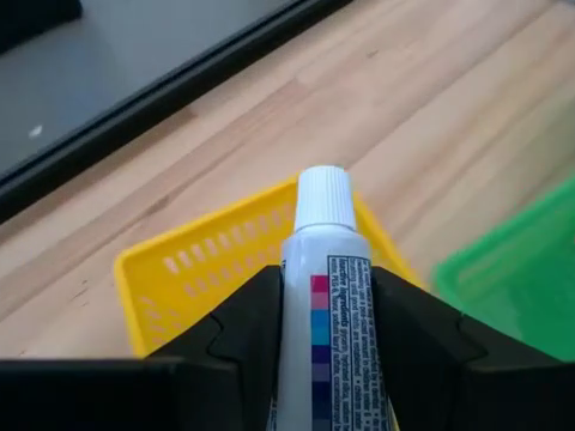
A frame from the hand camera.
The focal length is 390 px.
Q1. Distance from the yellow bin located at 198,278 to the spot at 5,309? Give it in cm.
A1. 12.7 cm

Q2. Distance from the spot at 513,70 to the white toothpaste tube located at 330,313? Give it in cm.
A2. 29.3 cm

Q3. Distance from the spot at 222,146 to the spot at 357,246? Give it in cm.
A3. 20.2 cm

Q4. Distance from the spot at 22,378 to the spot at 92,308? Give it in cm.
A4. 21.3 cm

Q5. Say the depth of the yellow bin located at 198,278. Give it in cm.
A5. Roughly 20.1 cm.

